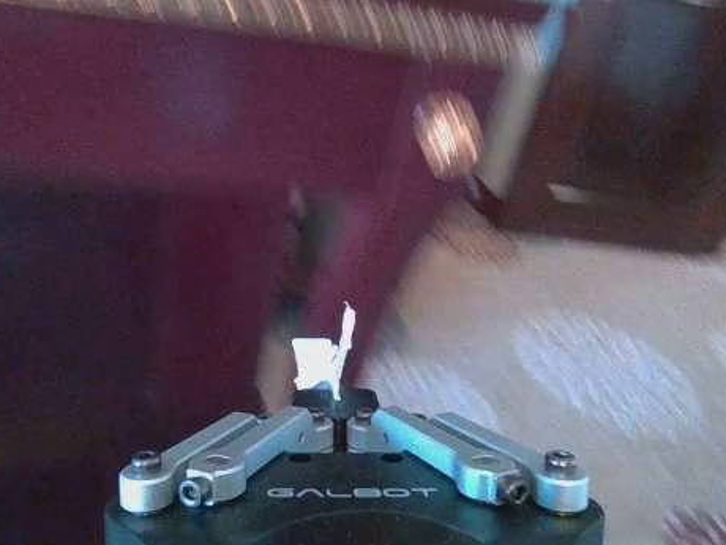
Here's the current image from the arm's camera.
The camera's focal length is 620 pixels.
> What's the z-distance of the surface at (242, 82) from the camera?
14.1 inches
> which is deeper the surface at (403, 60) or the surface at (568, 324)
the surface at (568, 324)
> Determine the distance from the surface at (479, 375) to the surface at (466, 351).
3.3 inches
> Length of the straight line joining the surface at (403, 60) and the surface at (242, 82)?
4.0 inches
> whether the surface at (466, 351) is farther from the viewer than the surface at (190, 116)
Reply YES or NO.
YES
> What's the depth to the surface at (479, 375)?
55.2 inches
> How far does the surface at (398, 26) lie from the point of view of this shot?
14.6 inches
